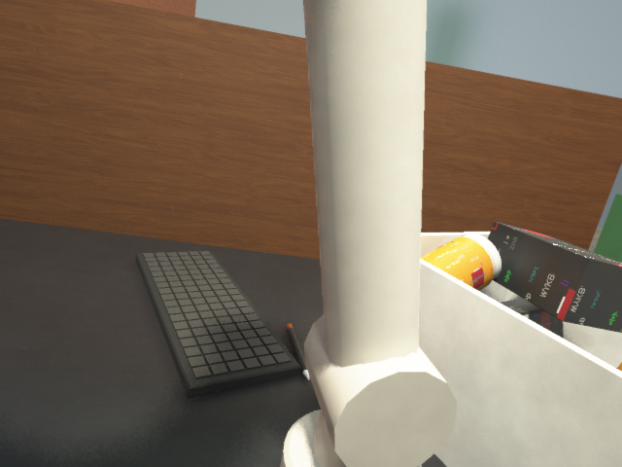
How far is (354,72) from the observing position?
228 millimetres

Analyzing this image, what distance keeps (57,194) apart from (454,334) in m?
0.808

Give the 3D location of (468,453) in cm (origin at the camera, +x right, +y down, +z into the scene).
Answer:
(14.2, 19.8, 38.8)

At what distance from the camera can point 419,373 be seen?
0.283 m

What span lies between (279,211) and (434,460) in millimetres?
589

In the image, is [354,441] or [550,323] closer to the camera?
[354,441]

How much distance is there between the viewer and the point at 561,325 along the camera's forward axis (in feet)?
1.690

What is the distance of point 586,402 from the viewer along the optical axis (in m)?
0.302

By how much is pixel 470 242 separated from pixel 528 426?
0.728 feet

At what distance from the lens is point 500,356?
360mm

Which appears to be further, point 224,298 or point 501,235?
point 224,298

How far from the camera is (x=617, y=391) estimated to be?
285 millimetres

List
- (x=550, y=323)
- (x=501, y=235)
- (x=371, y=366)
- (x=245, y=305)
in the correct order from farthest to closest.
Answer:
(x=245, y=305) > (x=501, y=235) > (x=550, y=323) > (x=371, y=366)

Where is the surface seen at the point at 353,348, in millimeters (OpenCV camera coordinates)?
(29, 78, 293)

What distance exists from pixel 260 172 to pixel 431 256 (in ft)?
1.562

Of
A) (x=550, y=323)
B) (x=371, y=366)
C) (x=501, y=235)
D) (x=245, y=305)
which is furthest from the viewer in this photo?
(x=245, y=305)

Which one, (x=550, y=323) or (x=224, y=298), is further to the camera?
(x=224, y=298)

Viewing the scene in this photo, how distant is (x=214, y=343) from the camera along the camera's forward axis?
1.684ft

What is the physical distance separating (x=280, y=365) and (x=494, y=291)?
358 millimetres

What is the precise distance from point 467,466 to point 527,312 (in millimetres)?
182

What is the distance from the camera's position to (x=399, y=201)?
0.838 feet

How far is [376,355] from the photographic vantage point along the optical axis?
290 mm

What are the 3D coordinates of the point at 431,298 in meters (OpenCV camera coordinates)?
(0.119, 0.063, 0.423)
